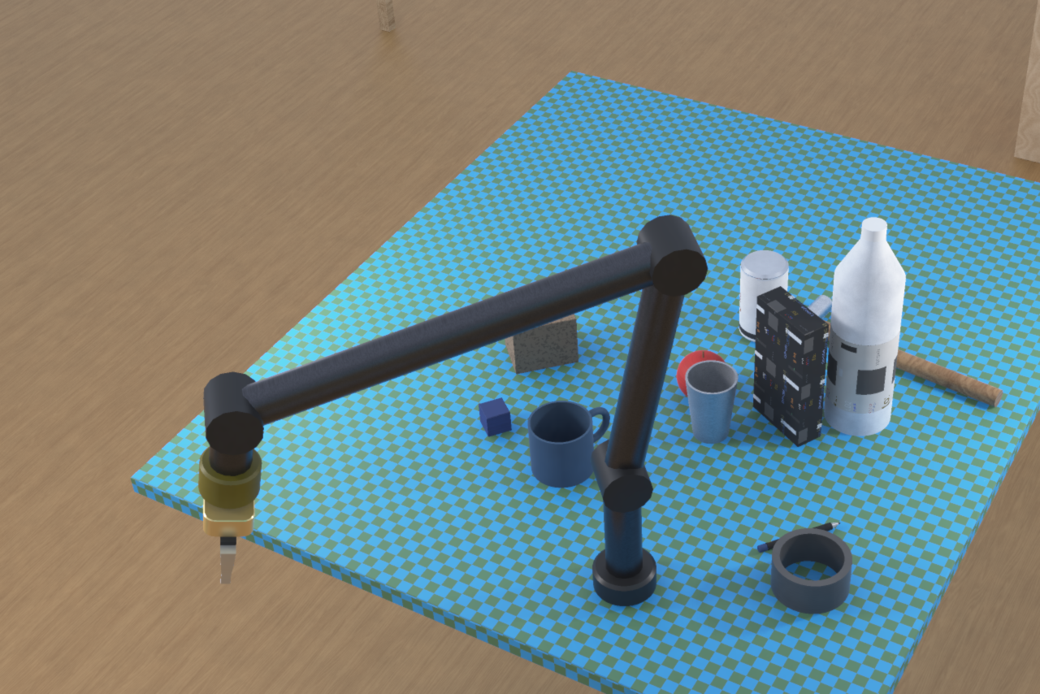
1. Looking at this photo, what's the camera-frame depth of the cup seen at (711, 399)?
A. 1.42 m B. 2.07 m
B. 2.07 m
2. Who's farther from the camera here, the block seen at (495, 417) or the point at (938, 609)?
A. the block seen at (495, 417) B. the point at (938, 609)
B. the point at (938, 609)
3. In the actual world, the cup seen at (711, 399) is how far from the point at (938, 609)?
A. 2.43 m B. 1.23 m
B. 1.23 m
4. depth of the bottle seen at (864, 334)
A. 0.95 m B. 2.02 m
B. 2.02 m
